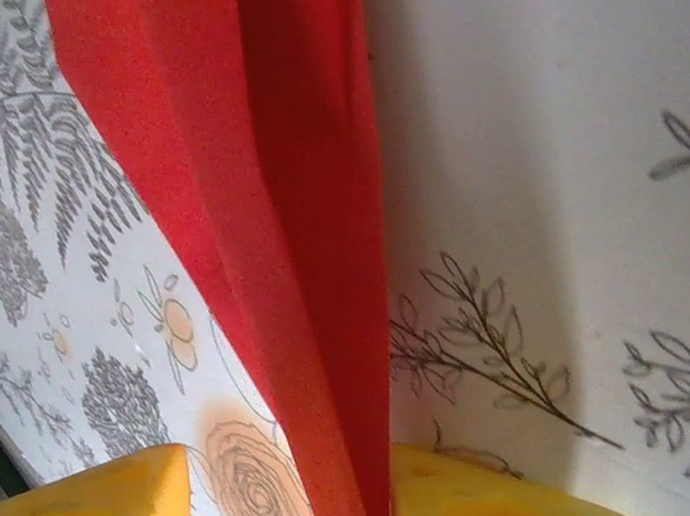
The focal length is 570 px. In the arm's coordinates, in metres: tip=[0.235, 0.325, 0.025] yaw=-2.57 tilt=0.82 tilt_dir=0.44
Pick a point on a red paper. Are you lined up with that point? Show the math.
Red paper: pixel (208, 29)
Where the gripper would land, going straight down: (286, 464)
Error right in the picture ≈ -0.016 m
Error up in the picture ≈ 0.069 m
Picture right, in the arm's axes = (cos(yaw), sin(yaw)) = (cos(-2.57), sin(-2.57)) = (-0.841, -0.541)
Picture up, in the arm's axes = (-sin(yaw), cos(yaw)) = (0.541, -0.841)
Move = error right × picture right + error up × picture up = -0.016 × (-0.841, -0.541) + 0.069 × (0.541, -0.841) = (0.051, -0.049) m
New position = tip + move = (0.235, 0.325) + (0.051, -0.049) = (0.286, 0.276) m
Length of the move = √(0.051² + (-0.049)²) = 0.071 m
Lined up (within 0.02 m)? 0.071 ≥ 0.02, so no
